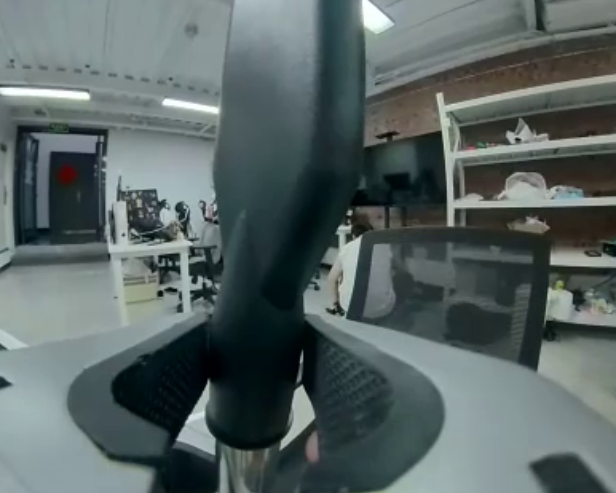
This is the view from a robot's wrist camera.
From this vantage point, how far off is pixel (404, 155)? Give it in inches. 99.5 inches.
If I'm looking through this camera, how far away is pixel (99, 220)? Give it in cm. 403.6 centimetres.
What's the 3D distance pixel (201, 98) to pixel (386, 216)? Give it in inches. 131.3 inches.
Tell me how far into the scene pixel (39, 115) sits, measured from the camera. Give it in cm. 225.4 centimetres.
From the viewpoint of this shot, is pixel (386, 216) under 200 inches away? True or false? True.
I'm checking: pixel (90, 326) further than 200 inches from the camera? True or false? False.
